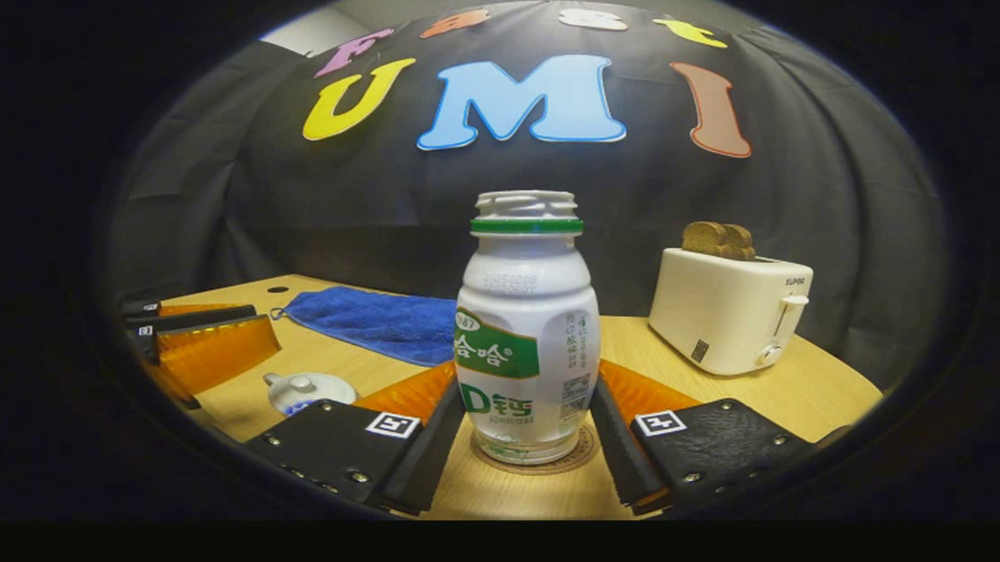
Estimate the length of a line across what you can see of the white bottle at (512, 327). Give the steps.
Real span ≈ 5.6 cm
Edges: (455, 327), (599, 327)
Span in pixels = 599 - 455 = 144 px
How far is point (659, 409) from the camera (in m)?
0.076
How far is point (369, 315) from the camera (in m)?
0.358
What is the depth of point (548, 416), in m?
0.098
